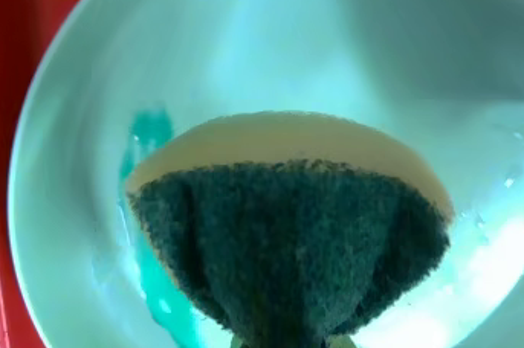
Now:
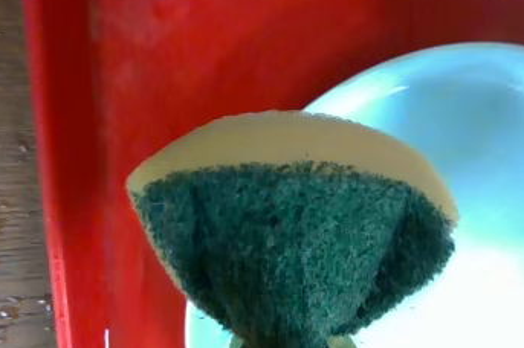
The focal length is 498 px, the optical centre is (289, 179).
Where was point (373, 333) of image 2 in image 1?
hidden
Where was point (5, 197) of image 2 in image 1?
out of view
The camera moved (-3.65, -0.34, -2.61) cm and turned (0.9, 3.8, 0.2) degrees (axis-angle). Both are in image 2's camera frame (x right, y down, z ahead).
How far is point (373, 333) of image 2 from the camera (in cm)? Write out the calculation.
Same point in image 1: hidden, so can't triangulate
Depth by eye: about 20.2 cm
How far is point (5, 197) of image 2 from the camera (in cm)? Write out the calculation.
Same point in image 1: out of view, so can't triangulate
Depth by eye: about 15.8 cm
